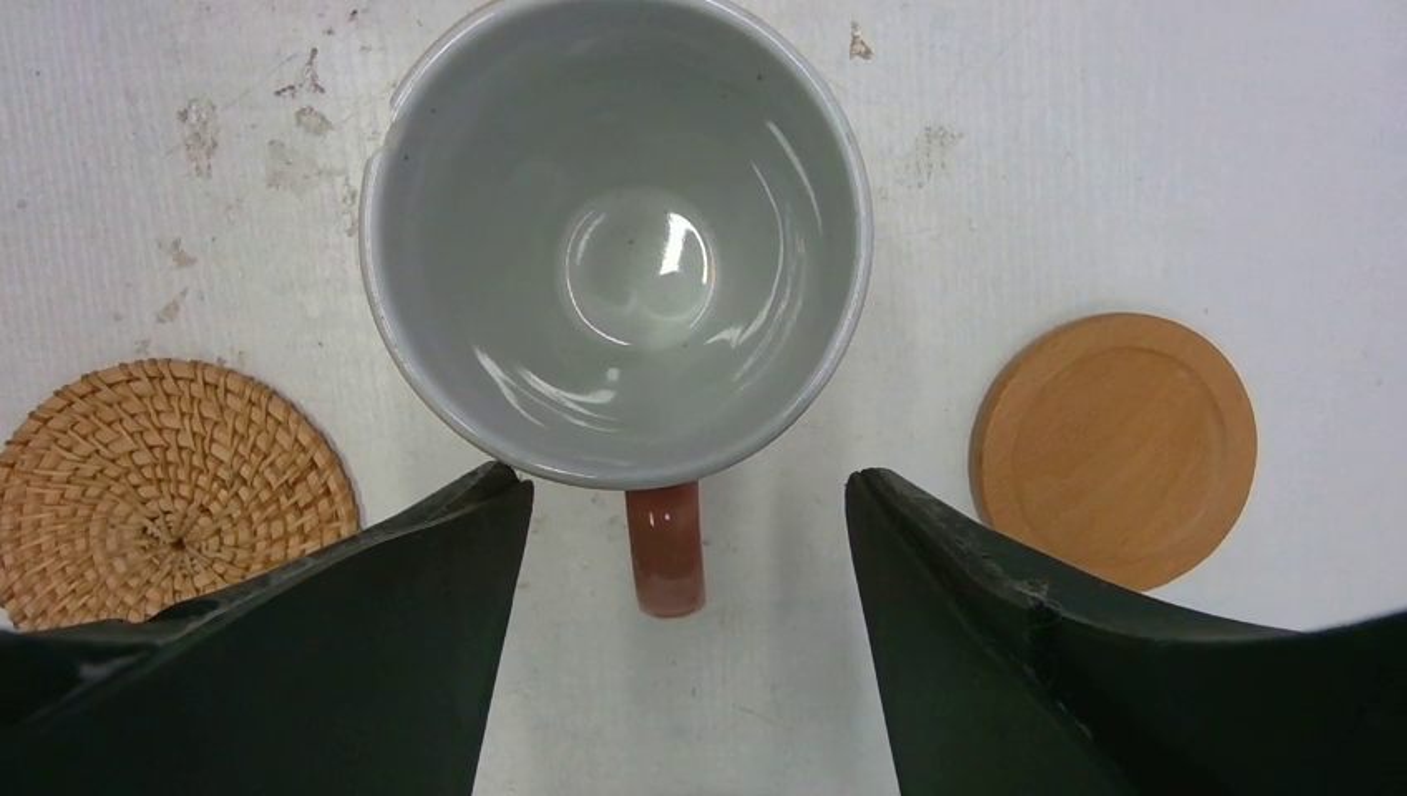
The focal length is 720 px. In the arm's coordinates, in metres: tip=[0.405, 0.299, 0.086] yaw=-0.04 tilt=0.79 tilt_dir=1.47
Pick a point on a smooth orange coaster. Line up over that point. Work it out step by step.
Smooth orange coaster: pixel (1115, 422)
Going straight down, the gripper lands at: (683, 485)
Error right in the image: about 0.137 m
Error up in the image: about 0.004 m
Image right, in the arm's axes = (cos(yaw), sin(yaw)) = (cos(-0.04), sin(-0.04)) = (0.999, -0.040)
Image up, in the arm's axes = (-sin(yaw), cos(yaw)) = (0.040, 0.999)
Move = error right * image right + error up * image up = 0.137 * (0.999, -0.040) + 0.004 * (0.040, 0.999) = (0.137, -0.001) m
Goal = tip + move = (0.405, 0.299) + (0.137, -0.001) = (0.542, 0.298) m
Length of the move = sqrt(0.137^2 + (-0.001)^2) = 0.137 m
Already lined up (within 0.02 m)? 0.137 >= 0.02, so no
